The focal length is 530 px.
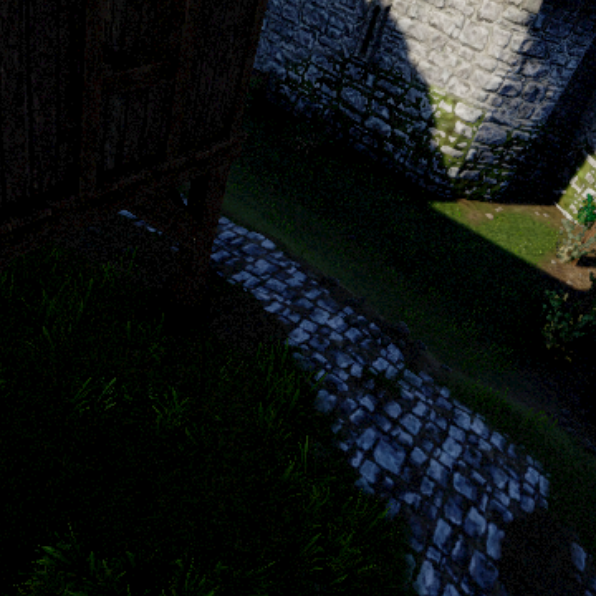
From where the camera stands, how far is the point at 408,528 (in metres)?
6.49

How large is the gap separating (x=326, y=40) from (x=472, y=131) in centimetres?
650

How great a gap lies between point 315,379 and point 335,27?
51.3 ft

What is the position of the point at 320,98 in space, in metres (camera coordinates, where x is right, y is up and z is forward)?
(0.96, 8.01, 20.34)

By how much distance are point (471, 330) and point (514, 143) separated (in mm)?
8779

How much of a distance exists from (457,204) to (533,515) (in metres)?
14.1

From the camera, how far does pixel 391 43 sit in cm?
1770

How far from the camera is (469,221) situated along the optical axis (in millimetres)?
18830

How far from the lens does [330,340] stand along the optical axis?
8474 mm

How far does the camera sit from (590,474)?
337 inches

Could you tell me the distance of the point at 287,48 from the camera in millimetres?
20061

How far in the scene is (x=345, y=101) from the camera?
1981cm

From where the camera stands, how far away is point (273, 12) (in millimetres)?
19595

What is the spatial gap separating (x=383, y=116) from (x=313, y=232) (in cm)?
725

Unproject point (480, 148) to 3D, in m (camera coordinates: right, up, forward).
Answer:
(6.80, 5.56, 18.32)

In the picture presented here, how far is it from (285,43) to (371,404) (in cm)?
1692

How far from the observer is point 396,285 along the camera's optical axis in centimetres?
1425

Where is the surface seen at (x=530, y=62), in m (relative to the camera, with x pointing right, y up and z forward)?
(7.81, 7.92, 16.09)
